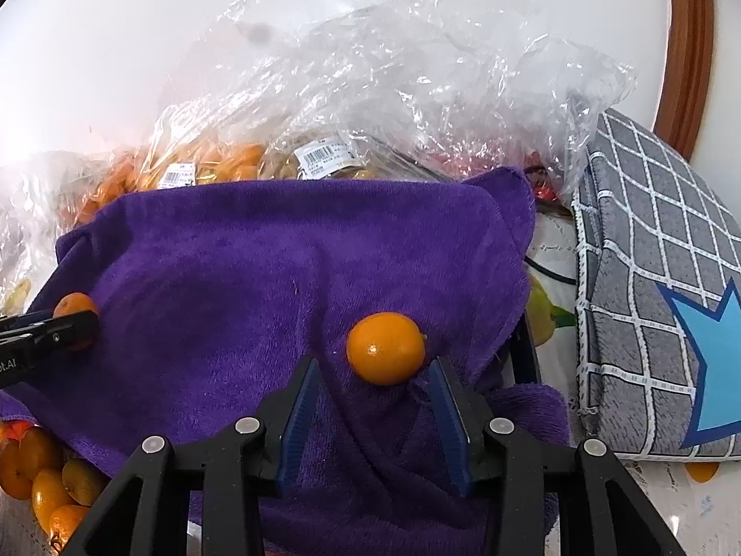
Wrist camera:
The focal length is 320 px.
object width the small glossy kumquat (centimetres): 3.5
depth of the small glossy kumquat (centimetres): 13.2
